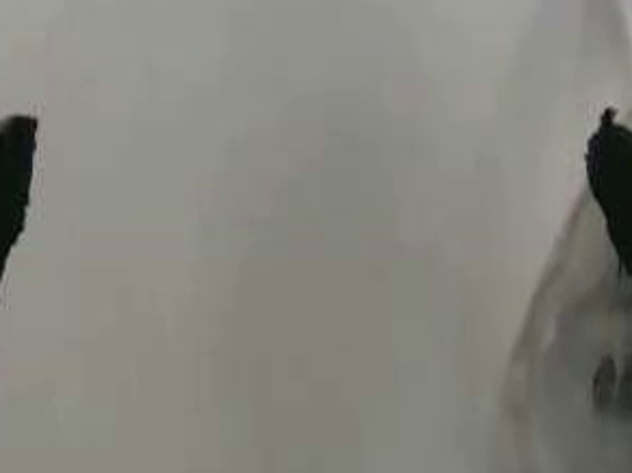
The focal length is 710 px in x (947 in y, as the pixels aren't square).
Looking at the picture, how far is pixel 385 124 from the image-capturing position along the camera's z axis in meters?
0.472

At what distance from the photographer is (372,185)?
0.484 m

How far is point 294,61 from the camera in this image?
0.461 meters

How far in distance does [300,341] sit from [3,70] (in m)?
0.256

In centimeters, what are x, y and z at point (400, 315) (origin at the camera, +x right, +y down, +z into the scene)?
(5.9, 4.1, 51.3)

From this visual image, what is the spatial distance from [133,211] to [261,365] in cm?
12.7

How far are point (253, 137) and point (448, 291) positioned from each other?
158mm

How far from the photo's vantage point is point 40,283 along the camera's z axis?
514mm

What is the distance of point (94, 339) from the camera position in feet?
1.727

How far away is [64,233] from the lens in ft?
1.646

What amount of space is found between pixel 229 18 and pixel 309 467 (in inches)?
10.37

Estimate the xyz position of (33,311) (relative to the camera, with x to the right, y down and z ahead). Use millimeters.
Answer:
(-213, 43, 521)

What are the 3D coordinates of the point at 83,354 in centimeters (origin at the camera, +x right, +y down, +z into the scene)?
(-17.7, 6.8, 53.1)

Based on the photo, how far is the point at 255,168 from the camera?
48.3cm

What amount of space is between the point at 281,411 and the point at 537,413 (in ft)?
0.587

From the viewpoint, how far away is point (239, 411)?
54.1 cm

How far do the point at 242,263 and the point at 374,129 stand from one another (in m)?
0.119

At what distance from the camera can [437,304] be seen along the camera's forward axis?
51.0 cm
